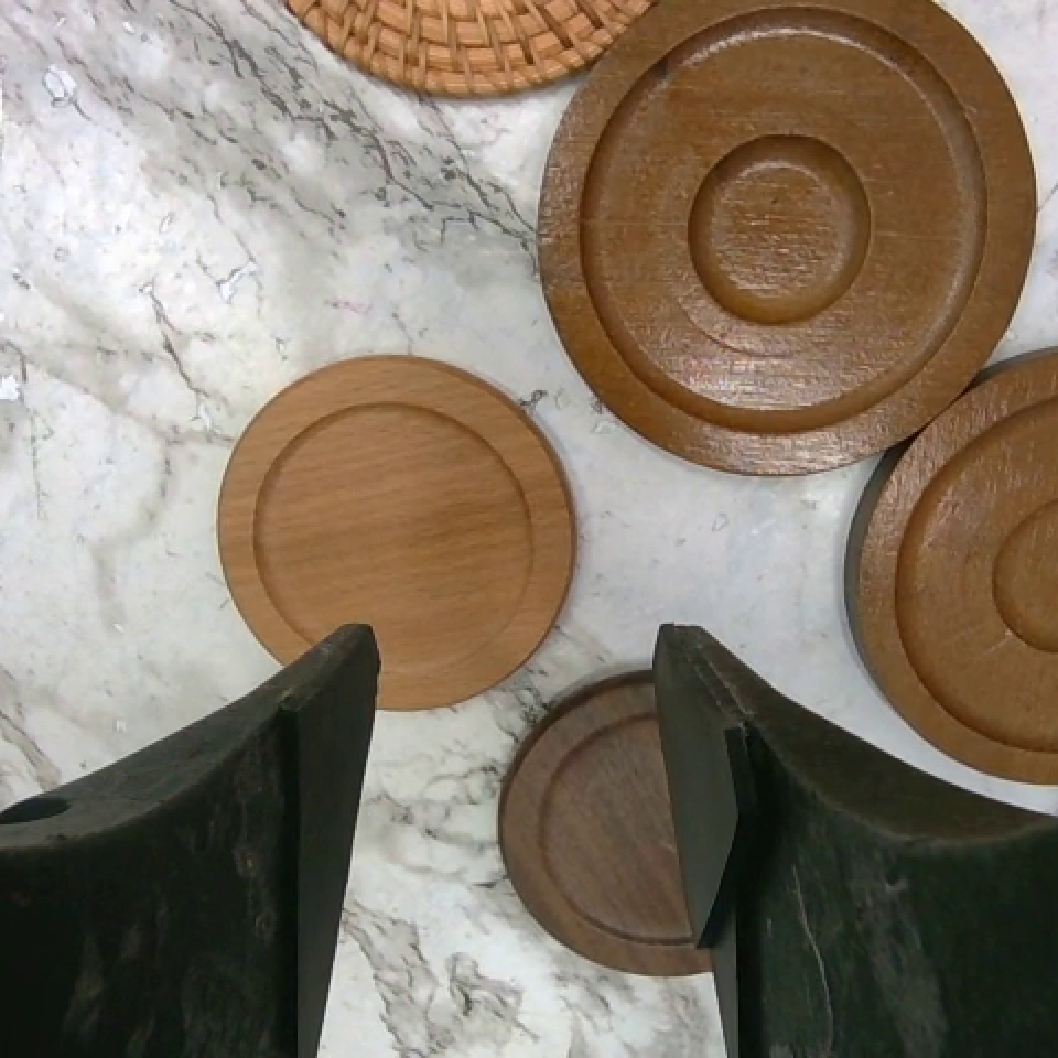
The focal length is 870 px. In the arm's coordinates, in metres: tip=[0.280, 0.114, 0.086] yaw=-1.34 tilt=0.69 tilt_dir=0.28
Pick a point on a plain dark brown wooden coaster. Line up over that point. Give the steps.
Plain dark brown wooden coaster: at (583, 816)
Spot straight below the gripper: (535, 556)
Error right in the image ≈ 0.012 m
Error up in the image ≈ -0.072 m
Image right, in the arm's axes = (cos(yaw), sin(yaw)) = (cos(-1.34), sin(-1.34)) = (0.229, -0.973)
Image up, in the arm's axes = (-sin(yaw), cos(yaw)) = (0.973, 0.229)
Move = error right · image right + error up · image up = 0.012 · (0.229, -0.973) + (-0.072) · (0.973, 0.229) = (-0.067, -0.028) m
Target = tip + move = (0.280, 0.114) + (-0.067, -0.028) = (0.213, 0.086) m
Length of the move = √((-0.067)² + (-0.028)²) = 0.073 m
Already lined up (within 0.02 m)? 0.073 ≥ 0.02, so no
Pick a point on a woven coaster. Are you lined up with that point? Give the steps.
Woven coaster: at (430, 45)
Spot straight below the gripper: (535, 556)
Error right in the image ≈ -0.021 m
Error up in the image ≈ 0.116 m
Image right, in the arm's axes = (cos(yaw), sin(yaw)) = (cos(-1.34), sin(-1.34)) = (0.229, -0.973)
Image up, in the arm's axes = (-sin(yaw), cos(yaw)) = (0.973, 0.229)
Move = error right · image right + error up · image up = -0.021 · (0.229, -0.973) + 0.116 · (0.973, 0.229) = (0.108, 0.047) m
Target = tip + move = (0.280, 0.114) + (0.108, 0.047) = (0.388, 0.161) m
Length of the move = √(0.108² + 0.047²) = 0.118 m
Lined up (within 0.02 m)? 0.118 ≥ 0.02, so no
